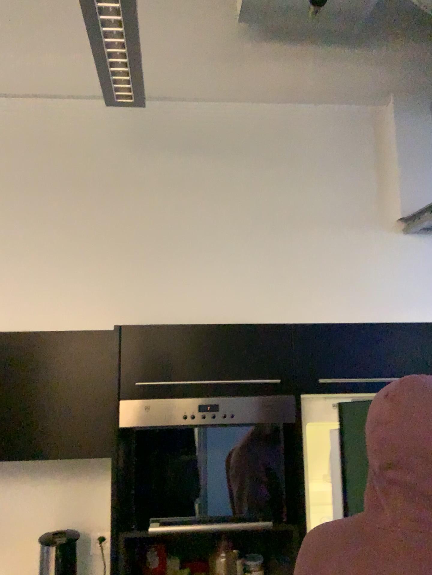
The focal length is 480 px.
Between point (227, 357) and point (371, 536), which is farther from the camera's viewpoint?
point (227, 357)

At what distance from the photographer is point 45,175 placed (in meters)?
2.17

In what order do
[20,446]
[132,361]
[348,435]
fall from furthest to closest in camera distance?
[20,446]
[132,361]
[348,435]

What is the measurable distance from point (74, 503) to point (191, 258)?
1.14 m

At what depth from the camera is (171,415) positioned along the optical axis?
58.7 inches

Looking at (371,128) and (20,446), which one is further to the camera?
(371,128)

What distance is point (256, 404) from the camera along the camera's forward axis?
1.53 meters

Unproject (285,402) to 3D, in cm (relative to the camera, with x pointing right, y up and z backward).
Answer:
(22, -38, -152)

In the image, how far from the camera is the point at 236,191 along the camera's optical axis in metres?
2.25

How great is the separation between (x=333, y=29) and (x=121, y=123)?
106 centimetres

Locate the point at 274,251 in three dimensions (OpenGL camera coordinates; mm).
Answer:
(274, 137, -2217)

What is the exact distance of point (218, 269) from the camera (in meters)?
2.18

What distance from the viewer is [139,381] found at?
149cm

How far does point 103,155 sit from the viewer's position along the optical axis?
7.24 feet

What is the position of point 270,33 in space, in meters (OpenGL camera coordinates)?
(0.26, 1.16, -2.24)

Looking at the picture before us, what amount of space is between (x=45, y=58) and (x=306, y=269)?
1.56 meters

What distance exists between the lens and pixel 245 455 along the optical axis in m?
2.00

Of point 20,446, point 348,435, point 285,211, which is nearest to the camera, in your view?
point 348,435

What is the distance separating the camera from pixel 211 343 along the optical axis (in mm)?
1526

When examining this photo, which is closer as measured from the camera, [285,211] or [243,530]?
[243,530]

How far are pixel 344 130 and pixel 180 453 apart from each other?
2.22m

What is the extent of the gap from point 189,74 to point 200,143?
0.35 metres

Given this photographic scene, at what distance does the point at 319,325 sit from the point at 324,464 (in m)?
0.48
